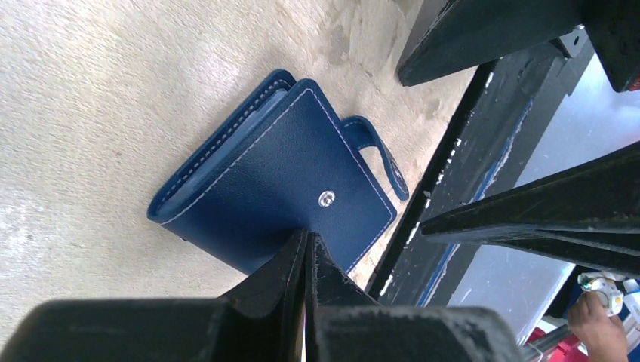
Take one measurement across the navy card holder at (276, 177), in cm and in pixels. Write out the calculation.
True size: about 8.7 cm
Edge pixels: (226, 262), (355, 116)
Size in pixels = sqrt((355 - 226)^2 + (262 - 116)^2) = 195 px
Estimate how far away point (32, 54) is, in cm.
8.6
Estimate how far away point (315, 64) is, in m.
0.136
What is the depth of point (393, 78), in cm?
16.4
